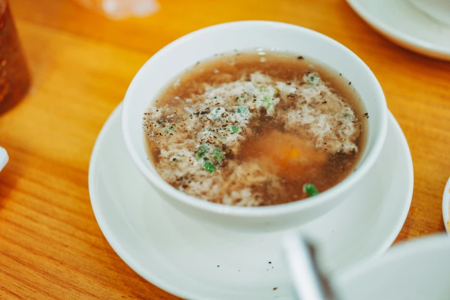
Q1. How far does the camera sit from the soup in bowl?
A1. Approx. 27.7 cm

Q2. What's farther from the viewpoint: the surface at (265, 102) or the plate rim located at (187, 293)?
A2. The surface at (265, 102)

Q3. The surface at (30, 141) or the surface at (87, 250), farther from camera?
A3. The surface at (30, 141)

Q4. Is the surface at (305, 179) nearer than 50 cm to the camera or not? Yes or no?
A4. Yes

